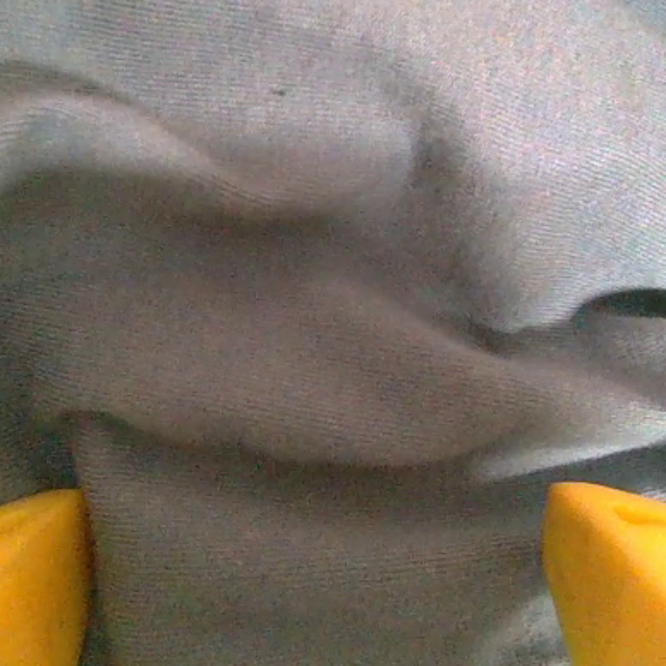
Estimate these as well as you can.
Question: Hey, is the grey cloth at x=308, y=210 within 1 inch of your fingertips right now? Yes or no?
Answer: No.

